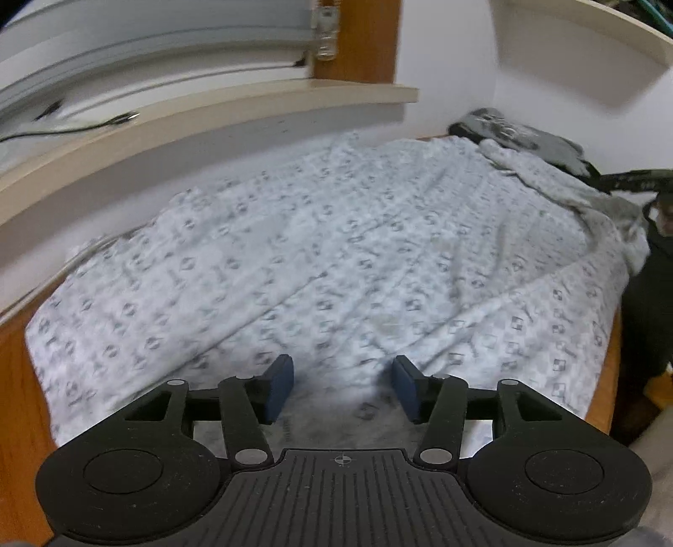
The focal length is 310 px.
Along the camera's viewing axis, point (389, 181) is 344 millimetres out.
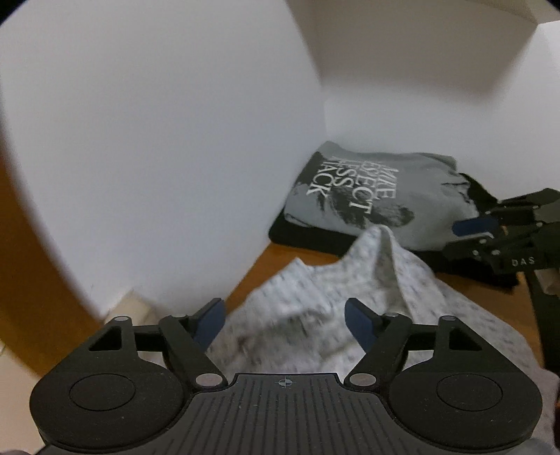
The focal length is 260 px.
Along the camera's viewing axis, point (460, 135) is 484 millimetres out.
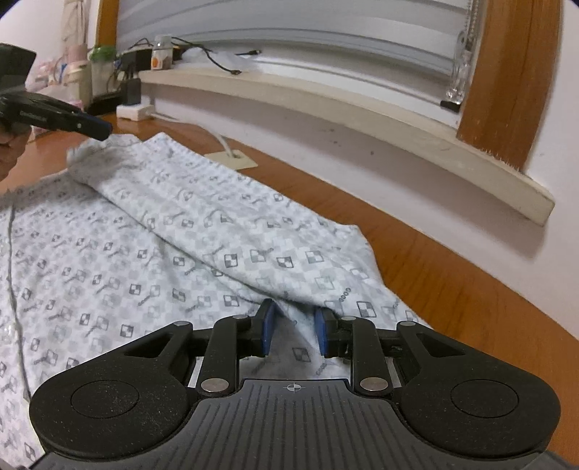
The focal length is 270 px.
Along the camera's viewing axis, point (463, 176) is 200 millimetres out.
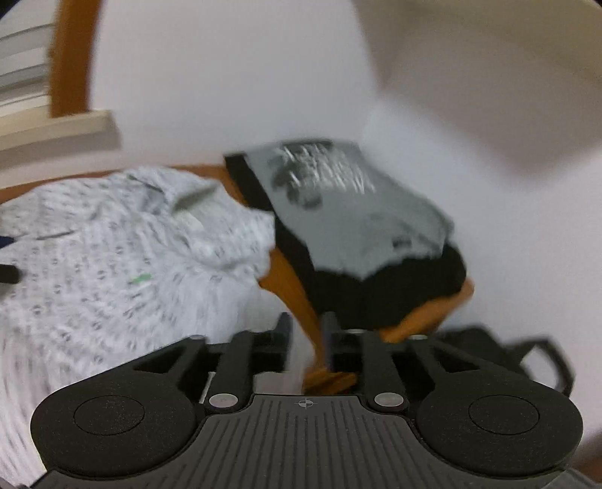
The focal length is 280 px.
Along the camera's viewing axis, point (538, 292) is 354 millimetres out.
